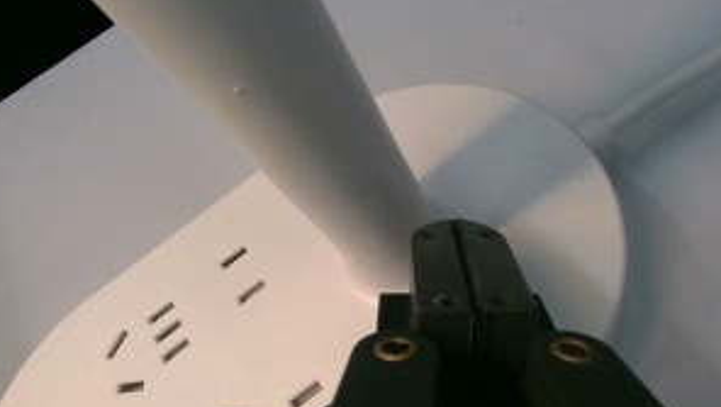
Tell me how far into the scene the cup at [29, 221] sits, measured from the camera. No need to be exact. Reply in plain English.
No cup in view, so I can't say.
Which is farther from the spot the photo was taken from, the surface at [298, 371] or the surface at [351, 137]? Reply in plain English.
The farther one is the surface at [298, 371].
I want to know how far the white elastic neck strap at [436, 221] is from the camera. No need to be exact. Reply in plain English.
The camera can't see the white elastic neck strap from here.
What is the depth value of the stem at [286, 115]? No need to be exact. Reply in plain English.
Somewhere near 7 cm.
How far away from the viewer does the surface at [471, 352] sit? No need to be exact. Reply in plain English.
It's roughly 7 cm from the lens.
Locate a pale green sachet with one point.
I can't answer that: there isn't a pale green sachet in the photo.
